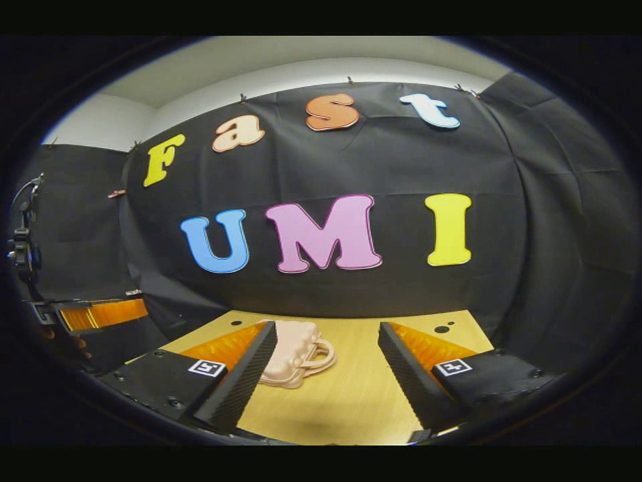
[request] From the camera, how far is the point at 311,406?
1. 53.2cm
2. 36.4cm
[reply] 2.
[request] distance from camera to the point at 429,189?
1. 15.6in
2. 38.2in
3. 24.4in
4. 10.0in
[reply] 3.
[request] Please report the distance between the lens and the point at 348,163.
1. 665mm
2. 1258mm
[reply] 1.
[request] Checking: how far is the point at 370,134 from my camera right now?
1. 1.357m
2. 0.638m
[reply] 2.
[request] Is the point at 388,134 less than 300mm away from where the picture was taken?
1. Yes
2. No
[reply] 2.
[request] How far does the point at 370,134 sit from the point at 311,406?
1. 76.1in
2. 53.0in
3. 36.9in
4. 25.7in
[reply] 3.
